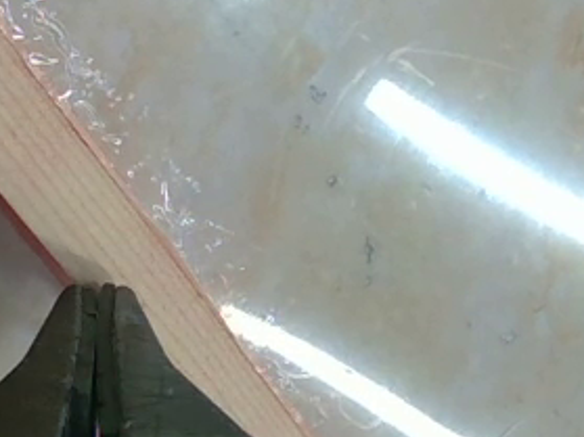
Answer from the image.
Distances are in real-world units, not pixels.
### Let me check the distance from pixel (82, 293) to pixel (308, 389).
about 8.1 cm

### What is the Euclidean distance between pixel (164, 80) and pixel (576, 67)?
about 11.0 cm

### Could you tell me how far apart pixel (511, 228) and pixel (335, 304) really are?
about 5.2 cm

### Give me the depth of pixel (82, 293).
about 13.8 cm

### how far away is pixel (335, 304) from the camera in this shot
about 20.4 cm

### How far from the camera would you say pixel (472, 80) is?
about 21.2 cm

### Tell me the depth offset from pixel (164, 80) to pixel (511, 228).
about 6.3 cm

### Need depth of pixel (308, 389) from the camera.
about 20.6 cm

